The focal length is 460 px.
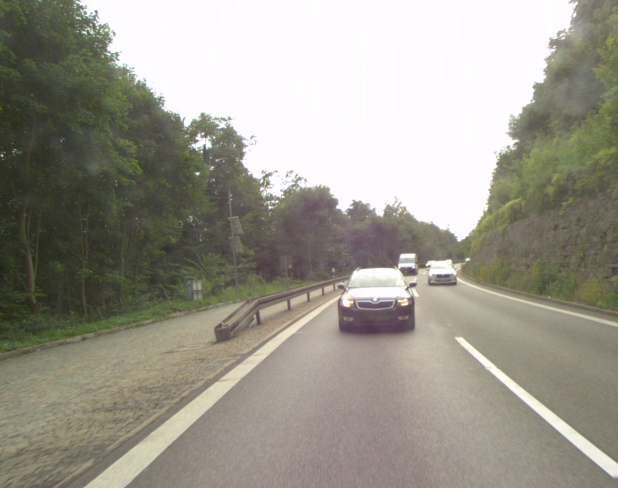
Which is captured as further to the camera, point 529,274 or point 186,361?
point 529,274

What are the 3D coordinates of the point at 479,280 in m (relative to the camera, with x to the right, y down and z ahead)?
(12.04, 2.63, 30.94)

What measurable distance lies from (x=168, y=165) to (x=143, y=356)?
1778cm

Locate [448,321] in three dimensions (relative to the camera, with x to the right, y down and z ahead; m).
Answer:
(3.93, 2.18, 12.40)

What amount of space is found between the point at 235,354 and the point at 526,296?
46.9 feet

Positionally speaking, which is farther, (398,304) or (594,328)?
(398,304)

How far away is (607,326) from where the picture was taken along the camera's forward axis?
10.2 meters

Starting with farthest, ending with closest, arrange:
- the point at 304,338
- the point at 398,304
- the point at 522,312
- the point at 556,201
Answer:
the point at 556,201 > the point at 522,312 > the point at 398,304 > the point at 304,338

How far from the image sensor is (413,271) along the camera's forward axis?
53435mm

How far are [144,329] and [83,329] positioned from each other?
2.35 m

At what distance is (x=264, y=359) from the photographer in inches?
324

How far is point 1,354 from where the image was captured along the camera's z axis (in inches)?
505

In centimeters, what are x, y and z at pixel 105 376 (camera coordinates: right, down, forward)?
(-364, 242, 862)

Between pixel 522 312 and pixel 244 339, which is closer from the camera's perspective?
pixel 244 339

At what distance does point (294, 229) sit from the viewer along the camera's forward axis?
6005cm

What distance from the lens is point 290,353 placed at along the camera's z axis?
866cm

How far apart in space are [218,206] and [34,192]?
34.3 m

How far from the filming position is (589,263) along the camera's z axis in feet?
50.1

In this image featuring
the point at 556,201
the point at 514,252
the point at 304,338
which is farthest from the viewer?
the point at 514,252

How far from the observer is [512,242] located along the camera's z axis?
90.7 ft

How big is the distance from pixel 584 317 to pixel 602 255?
3.42 metres

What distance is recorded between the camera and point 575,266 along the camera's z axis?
16.3 m

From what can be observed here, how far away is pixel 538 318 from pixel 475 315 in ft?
6.04
